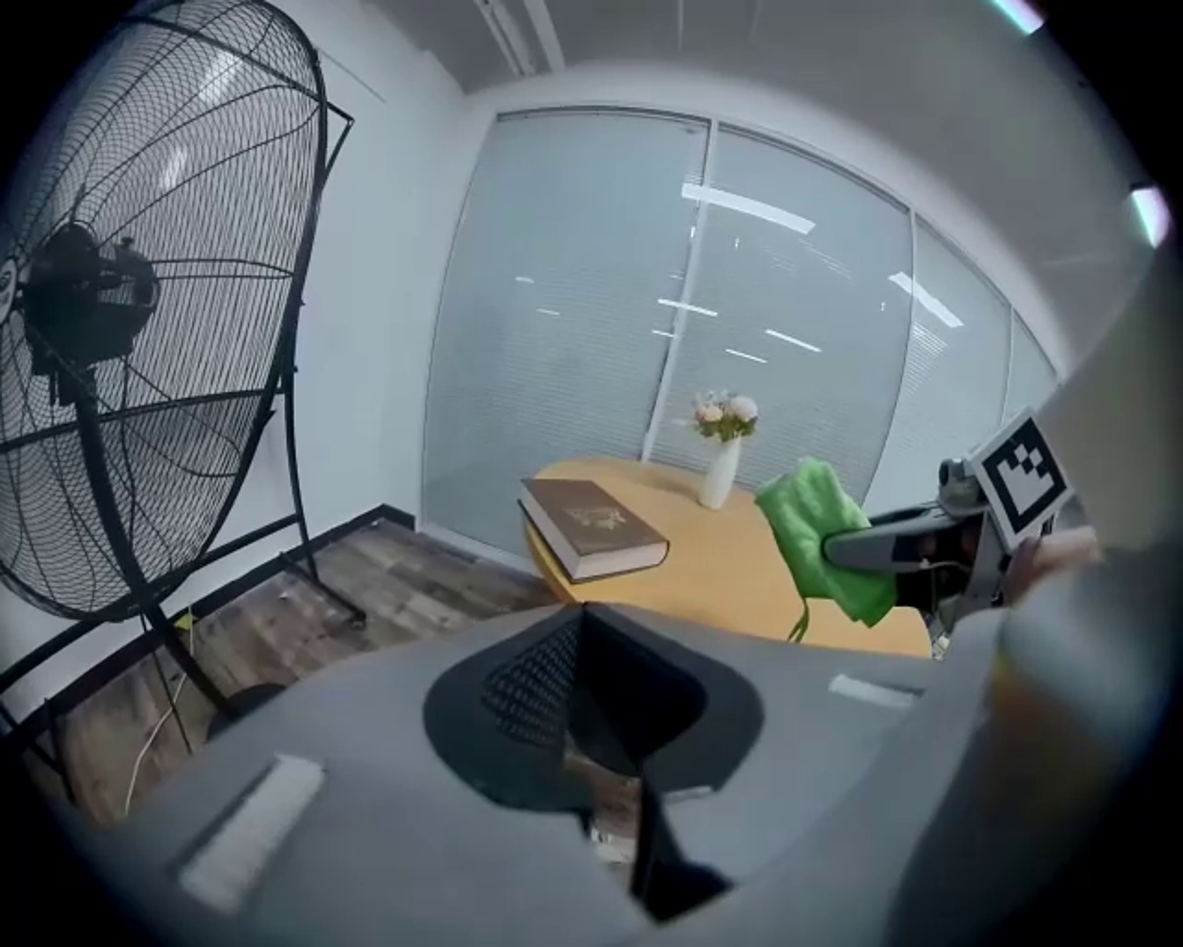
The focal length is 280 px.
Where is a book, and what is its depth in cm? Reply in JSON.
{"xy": [594, 524], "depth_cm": 40.0}
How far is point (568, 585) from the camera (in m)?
0.34
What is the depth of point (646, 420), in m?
1.13
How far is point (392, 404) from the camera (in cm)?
131.1
